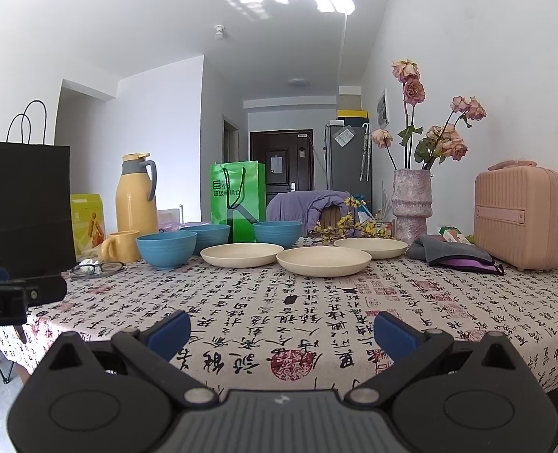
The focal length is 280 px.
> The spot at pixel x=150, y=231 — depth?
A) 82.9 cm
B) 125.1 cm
A) 82.9 cm
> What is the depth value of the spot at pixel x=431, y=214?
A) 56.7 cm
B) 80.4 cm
B) 80.4 cm
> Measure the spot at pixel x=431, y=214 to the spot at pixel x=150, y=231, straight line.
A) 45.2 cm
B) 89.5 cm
B) 89.5 cm
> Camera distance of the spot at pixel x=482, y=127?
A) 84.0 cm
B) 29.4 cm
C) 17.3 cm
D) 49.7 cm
A) 84.0 cm
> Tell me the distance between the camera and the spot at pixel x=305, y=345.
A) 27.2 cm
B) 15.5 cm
A) 27.2 cm
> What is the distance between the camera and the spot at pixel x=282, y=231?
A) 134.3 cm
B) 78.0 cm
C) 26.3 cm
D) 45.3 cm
B) 78.0 cm
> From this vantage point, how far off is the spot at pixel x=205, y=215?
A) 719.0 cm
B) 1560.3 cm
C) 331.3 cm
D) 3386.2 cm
C) 331.3 cm
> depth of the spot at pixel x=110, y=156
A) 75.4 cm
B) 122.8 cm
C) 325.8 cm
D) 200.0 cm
C) 325.8 cm
